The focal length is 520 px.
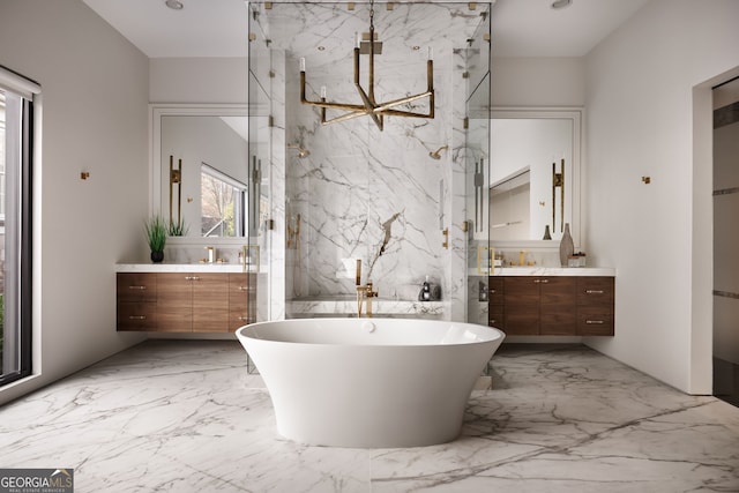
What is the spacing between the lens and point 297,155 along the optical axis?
4.61 m

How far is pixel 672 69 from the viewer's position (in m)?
3.82

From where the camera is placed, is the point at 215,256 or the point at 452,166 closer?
the point at 452,166

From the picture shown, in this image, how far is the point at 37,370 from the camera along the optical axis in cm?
371

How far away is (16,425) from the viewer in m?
2.97

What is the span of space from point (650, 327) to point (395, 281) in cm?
213

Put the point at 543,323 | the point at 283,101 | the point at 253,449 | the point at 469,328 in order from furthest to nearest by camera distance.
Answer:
the point at 543,323
the point at 283,101
the point at 469,328
the point at 253,449

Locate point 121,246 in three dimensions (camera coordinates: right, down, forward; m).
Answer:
(-2.34, 0.00, 4.93)

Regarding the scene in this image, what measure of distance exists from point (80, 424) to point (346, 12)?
3.20 m

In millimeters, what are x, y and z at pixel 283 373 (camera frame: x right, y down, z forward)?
(-452, 668, 2750)

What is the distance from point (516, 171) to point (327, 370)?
10.9ft

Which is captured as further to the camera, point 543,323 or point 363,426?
point 543,323

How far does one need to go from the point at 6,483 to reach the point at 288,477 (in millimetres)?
1232

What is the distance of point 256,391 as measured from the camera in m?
3.72

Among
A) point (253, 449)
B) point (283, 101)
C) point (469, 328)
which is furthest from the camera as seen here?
point (283, 101)

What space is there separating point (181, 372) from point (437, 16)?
11.1ft

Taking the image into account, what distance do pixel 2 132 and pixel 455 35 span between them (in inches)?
127

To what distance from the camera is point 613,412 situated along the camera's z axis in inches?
129

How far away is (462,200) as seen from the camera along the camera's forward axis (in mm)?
3977

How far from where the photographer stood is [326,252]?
487 cm

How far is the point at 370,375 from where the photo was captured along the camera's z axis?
265cm

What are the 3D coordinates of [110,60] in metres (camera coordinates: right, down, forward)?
(-2.31, -1.66, 4.66)

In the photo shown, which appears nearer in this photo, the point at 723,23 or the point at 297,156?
the point at 723,23
